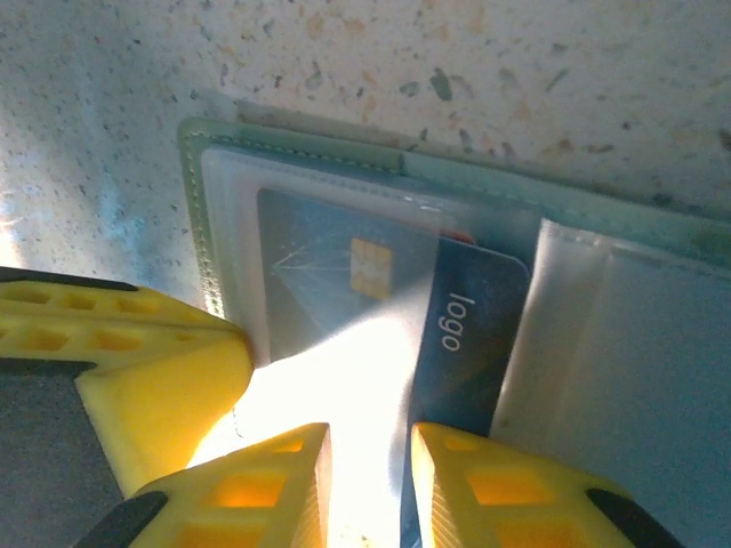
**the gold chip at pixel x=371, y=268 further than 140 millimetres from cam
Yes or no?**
No.

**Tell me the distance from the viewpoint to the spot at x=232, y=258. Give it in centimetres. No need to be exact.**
11 centimetres, roughly.

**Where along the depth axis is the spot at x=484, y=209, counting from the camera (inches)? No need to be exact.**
It's 3 inches away.

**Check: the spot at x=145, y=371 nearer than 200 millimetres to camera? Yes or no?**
Yes.

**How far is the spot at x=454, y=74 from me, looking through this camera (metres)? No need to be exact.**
The camera is 0.07 metres from the spot at x=454, y=74.

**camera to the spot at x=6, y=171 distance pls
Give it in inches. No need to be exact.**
Its depth is about 9 inches.

